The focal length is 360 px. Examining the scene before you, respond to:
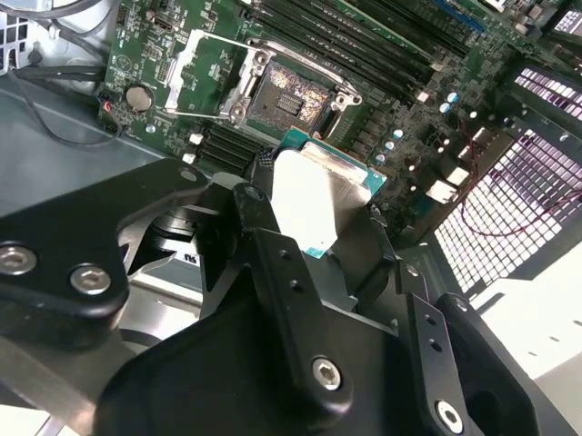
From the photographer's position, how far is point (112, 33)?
0.925 feet

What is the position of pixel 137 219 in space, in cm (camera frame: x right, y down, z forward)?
(-3.4, 0.1, 8.2)

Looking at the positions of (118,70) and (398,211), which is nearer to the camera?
(118,70)

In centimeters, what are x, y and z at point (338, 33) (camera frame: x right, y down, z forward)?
(3.7, -13.6, 26.5)

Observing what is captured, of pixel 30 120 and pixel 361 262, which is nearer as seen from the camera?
pixel 361 262

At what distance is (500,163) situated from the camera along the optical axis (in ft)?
0.928

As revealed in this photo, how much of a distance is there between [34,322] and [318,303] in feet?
0.165

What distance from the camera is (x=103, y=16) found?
0.906 feet

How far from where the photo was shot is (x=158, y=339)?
0.368 metres

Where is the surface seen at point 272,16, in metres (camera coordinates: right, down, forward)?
(-0.012, -0.145, 0.260)

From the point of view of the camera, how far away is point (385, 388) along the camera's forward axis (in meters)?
0.073

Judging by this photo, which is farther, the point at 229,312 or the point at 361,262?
the point at 361,262

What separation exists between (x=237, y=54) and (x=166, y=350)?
262 mm

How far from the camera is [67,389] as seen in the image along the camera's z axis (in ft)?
0.177

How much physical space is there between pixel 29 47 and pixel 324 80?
23.8 centimetres

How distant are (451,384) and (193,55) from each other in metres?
0.281

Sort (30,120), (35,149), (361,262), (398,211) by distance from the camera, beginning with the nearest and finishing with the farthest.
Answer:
(361,262)
(35,149)
(30,120)
(398,211)

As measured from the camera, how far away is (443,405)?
67 millimetres

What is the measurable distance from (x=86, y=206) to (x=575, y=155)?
0.889ft

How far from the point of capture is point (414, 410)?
6.8cm

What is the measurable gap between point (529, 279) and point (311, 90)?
20.2cm

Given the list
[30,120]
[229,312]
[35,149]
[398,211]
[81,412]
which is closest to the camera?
[81,412]

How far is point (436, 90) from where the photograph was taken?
289 mm
